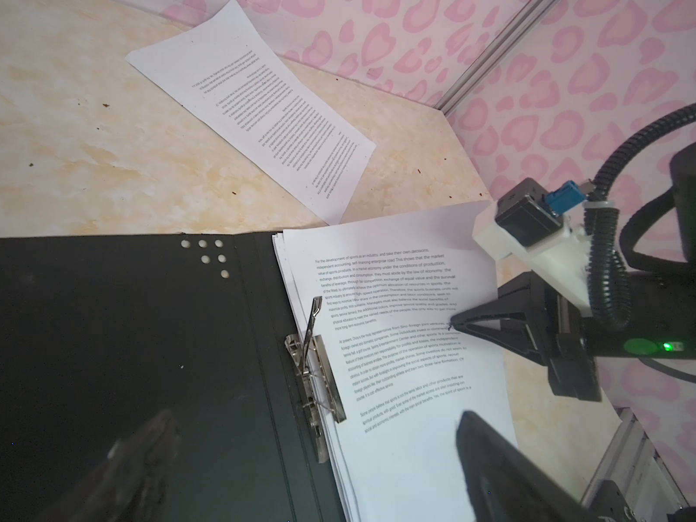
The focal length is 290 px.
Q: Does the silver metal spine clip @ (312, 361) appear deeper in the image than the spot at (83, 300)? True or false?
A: True
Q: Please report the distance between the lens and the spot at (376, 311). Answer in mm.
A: Maybe 335 mm.
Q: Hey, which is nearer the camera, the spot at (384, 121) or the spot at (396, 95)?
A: That's the spot at (384, 121).
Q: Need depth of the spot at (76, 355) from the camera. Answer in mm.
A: Its depth is about 173 mm.
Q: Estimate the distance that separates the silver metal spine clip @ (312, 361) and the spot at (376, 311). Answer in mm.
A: 105 mm
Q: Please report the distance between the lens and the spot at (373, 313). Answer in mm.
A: Estimated at 333 mm.
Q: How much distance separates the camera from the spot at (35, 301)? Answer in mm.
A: It's roughly 171 mm from the lens.
